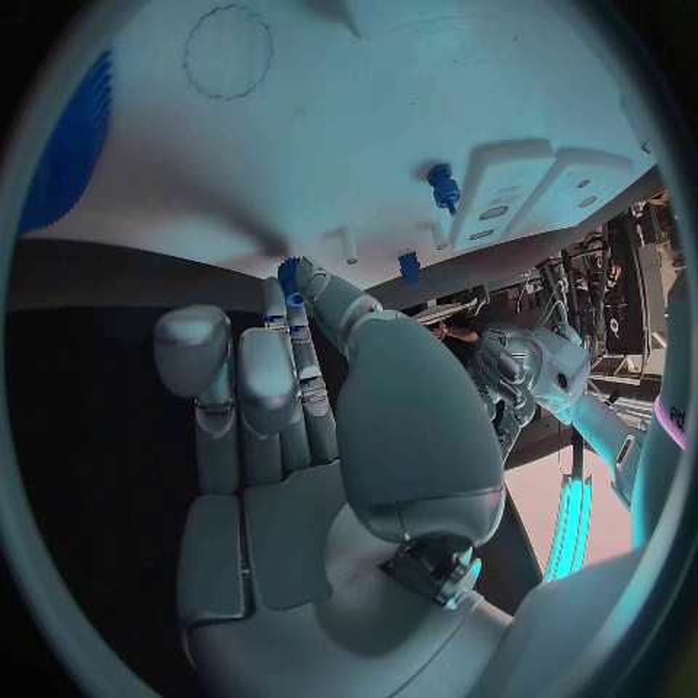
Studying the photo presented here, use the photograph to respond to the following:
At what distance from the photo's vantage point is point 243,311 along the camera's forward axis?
209 mm

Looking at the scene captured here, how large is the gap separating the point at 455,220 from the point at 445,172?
0.064 metres

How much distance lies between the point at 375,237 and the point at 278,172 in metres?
0.091

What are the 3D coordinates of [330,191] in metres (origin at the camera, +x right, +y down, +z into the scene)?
(-0.006, -0.062, 0.084)

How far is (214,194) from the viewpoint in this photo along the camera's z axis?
6.1 cm

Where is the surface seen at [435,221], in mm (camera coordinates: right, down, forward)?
(71, -79, 130)

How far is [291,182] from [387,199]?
2.21 inches

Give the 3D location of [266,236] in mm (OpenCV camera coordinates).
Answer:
(-45, -53, 103)

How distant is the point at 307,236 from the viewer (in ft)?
0.381

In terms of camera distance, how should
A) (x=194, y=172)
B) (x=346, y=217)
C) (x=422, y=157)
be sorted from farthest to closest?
(x=346, y=217), (x=422, y=157), (x=194, y=172)

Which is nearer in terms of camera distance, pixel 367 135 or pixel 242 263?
pixel 367 135

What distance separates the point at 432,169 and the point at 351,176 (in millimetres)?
43

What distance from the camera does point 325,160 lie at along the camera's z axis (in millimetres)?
66

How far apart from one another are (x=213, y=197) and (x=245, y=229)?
2.8cm

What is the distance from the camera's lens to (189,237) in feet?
0.250

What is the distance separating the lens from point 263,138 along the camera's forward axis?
49mm

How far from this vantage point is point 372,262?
0.608 feet

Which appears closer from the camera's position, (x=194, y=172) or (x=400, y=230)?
(x=194, y=172)

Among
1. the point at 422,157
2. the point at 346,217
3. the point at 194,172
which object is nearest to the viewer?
the point at 194,172

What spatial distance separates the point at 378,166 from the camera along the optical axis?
74 mm

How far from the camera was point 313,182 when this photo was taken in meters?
0.076
